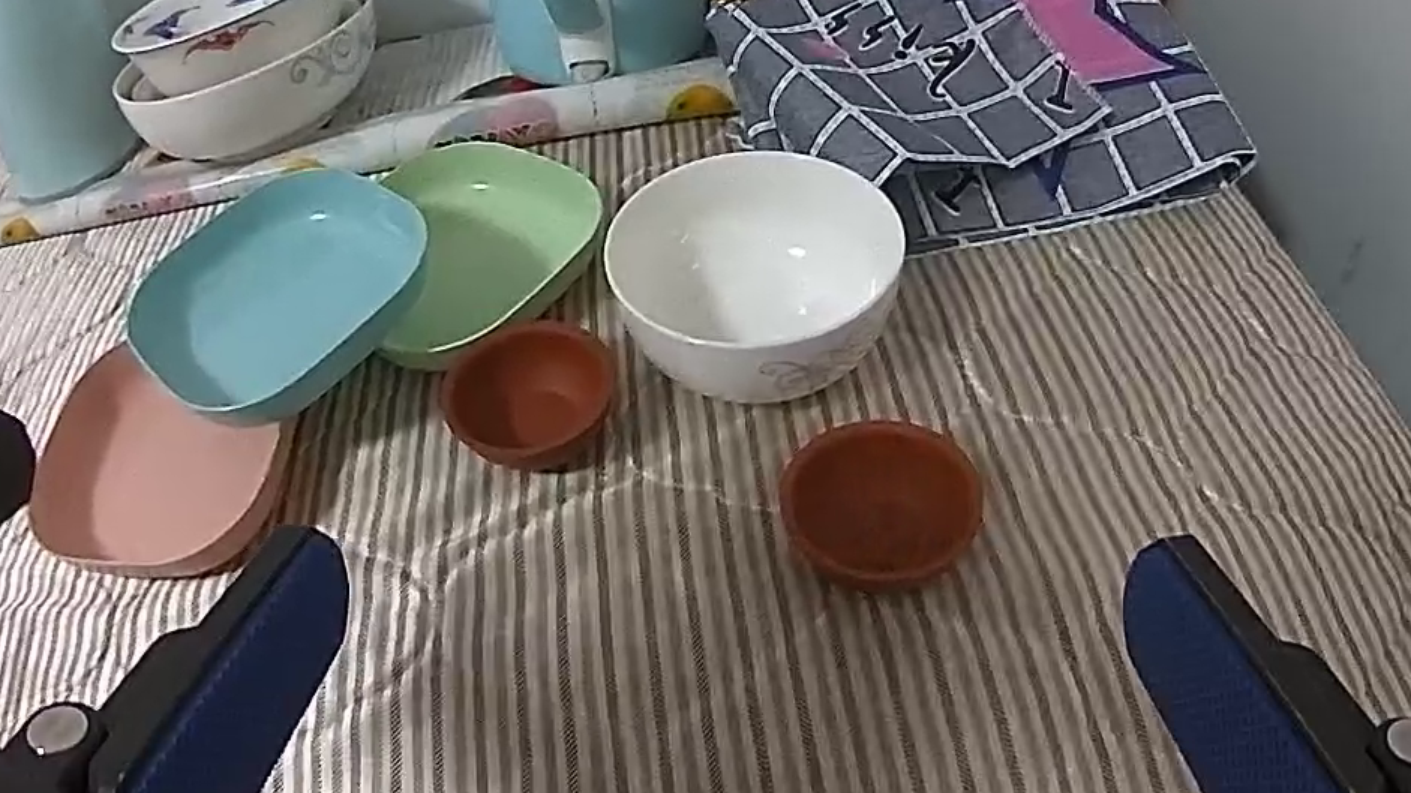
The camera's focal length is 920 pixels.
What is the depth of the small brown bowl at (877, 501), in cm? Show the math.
Real size ≈ 7.2 cm
Edges: (781, 505), (981, 505)
Size in the image = 981 − 781 = 200 px
Depth = focal length × real size / size in the image = 920 × 7.2 / 200 = 33.1 cm
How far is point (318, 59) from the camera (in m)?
0.51
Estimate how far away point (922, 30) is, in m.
0.50
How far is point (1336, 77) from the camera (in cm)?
50.0
